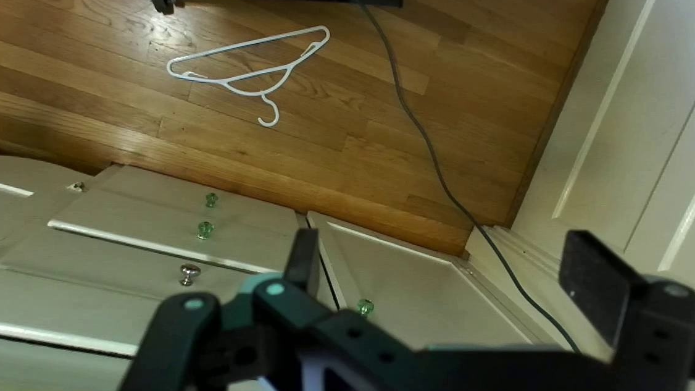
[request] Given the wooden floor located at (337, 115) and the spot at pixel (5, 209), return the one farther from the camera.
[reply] the wooden floor located at (337, 115)
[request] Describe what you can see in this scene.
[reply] A robot gripper is held above pale painted cabinets and drawers with small knobs, some of them green. Beyond them, a plastic clothes hanger lies on a wooden floor, and a dark cable runs across the floor toward the gripper.
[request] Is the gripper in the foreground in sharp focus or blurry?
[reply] Somewhat blurry
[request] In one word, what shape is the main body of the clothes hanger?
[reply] Triangular
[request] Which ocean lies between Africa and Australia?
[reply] The Indian Ocean
